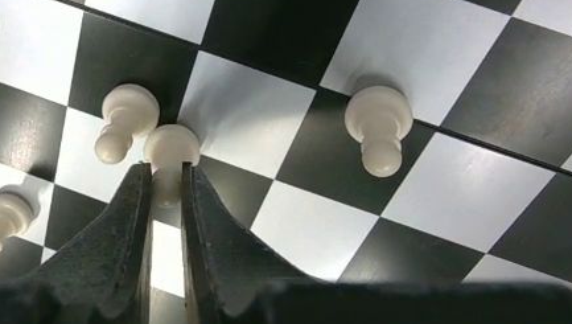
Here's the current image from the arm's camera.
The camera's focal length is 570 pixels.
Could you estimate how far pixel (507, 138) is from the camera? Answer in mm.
152
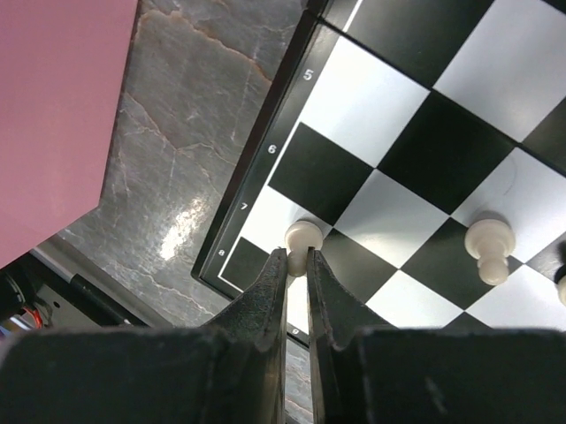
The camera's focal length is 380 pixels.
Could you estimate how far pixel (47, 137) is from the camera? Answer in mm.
150
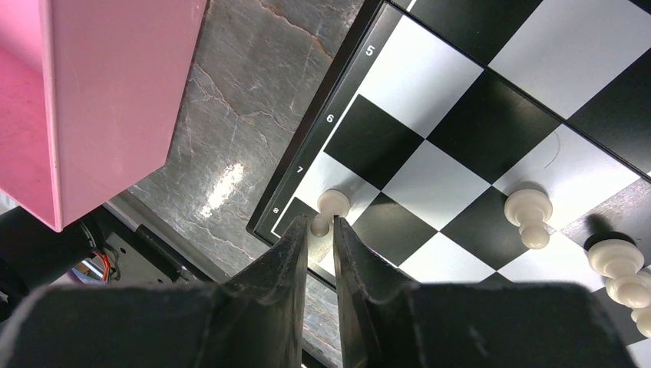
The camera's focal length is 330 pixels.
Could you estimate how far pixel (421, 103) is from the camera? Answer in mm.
122
